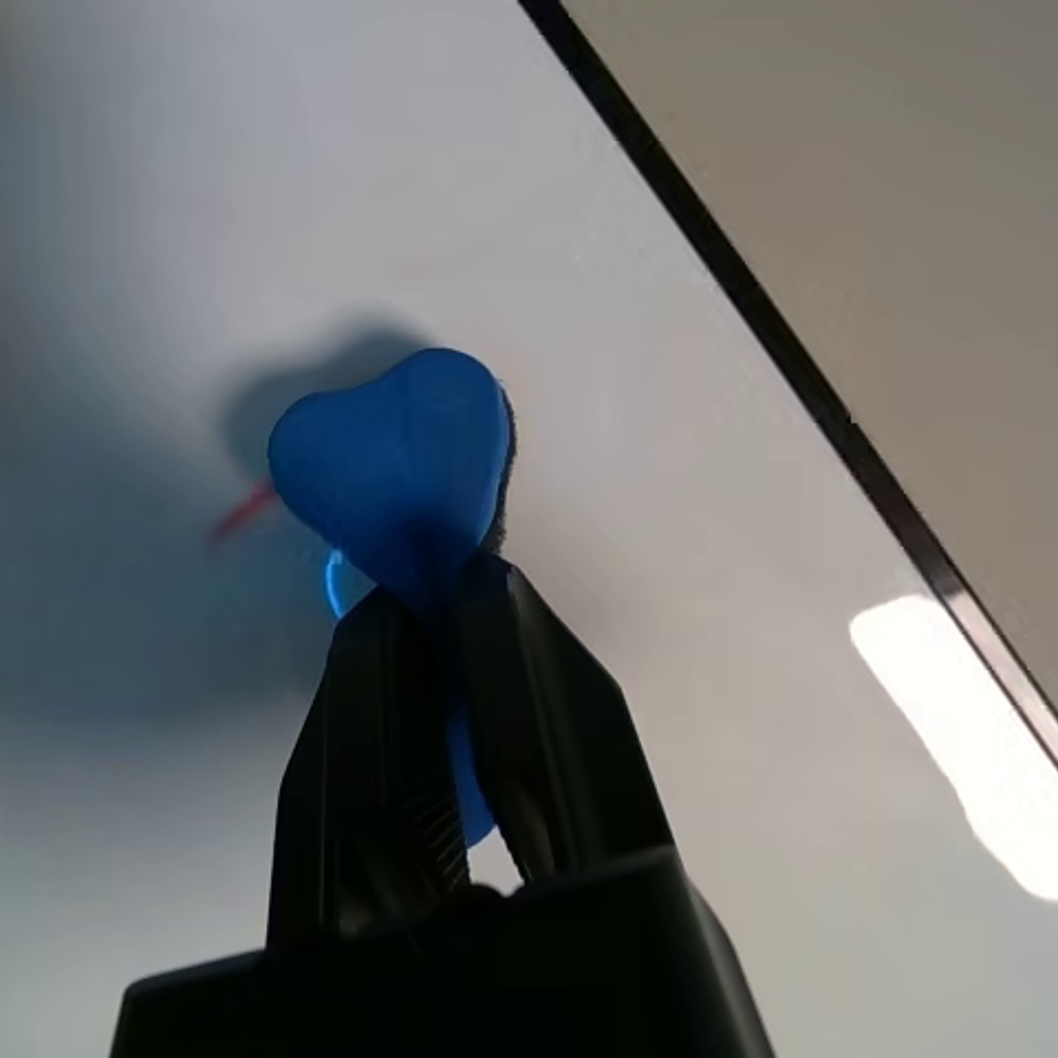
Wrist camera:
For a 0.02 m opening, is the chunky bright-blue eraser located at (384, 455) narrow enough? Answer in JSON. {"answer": false}
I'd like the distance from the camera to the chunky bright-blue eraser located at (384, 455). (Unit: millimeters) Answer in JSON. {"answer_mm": 128}
